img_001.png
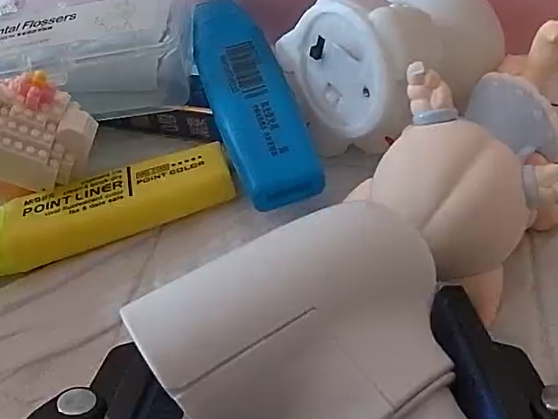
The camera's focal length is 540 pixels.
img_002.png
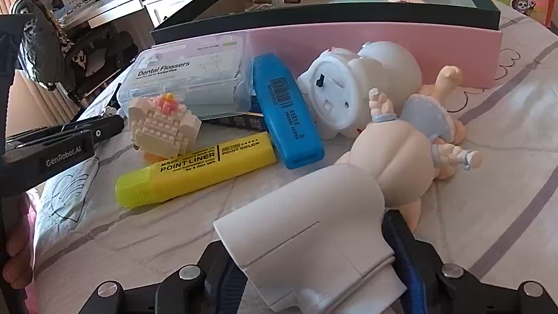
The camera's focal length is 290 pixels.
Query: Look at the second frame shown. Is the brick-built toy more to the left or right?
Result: left
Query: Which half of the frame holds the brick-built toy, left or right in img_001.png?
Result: left
